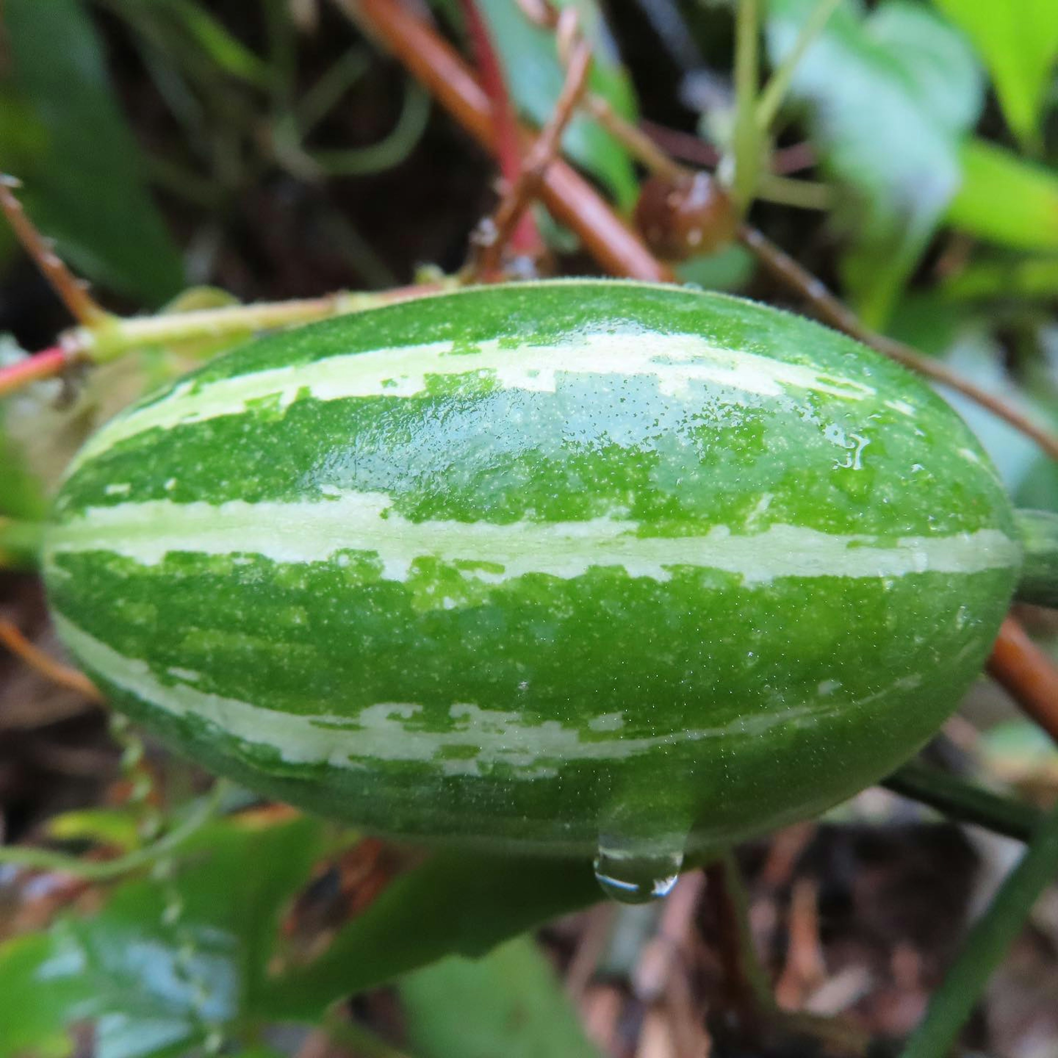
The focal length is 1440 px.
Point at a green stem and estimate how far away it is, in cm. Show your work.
Position in the image: (215, 323)
Edges: (72, 342), (424, 291)
Span in the image = √((424 − 72)² + (342 − 291)²) = 356 px
Actual span ≈ 2.7 cm
Depth = focal length × actual span / span in the image = 1440 × 2.7 / 356 = 10.9 cm
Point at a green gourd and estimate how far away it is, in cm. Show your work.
Position in the image: (541, 568)
Edges: (45, 561), (1015, 575)
Span in the image = √((1015 − 45)² + (575 − 561)²) = 970 px
Actual span ≈ 5.4 cm
Depth = focal length × actual span / span in the image = 1440 × 5.4 / 970 = 8.0 cm
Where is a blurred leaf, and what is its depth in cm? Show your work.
Position in the image: (435, 923)
Edges: (264, 996), (587, 862)
Span in the image = √((587 − 264)² + (996 − 862)²) = 350 px
Actual span ≈ 2.4 cm
Depth = focal length × actual span / span in the image = 1440 × 2.4 / 350 = 9.9 cm
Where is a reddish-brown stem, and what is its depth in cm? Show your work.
Position in the image: (535, 161)
Edges: (485, 275), (590, 49)
Span in the image = √((590 − 485)² + (275 − 49)²) = 249 px
Actual span ≈ 1.8 cm
Depth = focal length × actual span / span in the image = 1440 × 1.8 / 249 = 10.4 cm
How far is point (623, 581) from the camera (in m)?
0.077
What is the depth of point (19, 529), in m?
0.116
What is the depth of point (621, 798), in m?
0.080
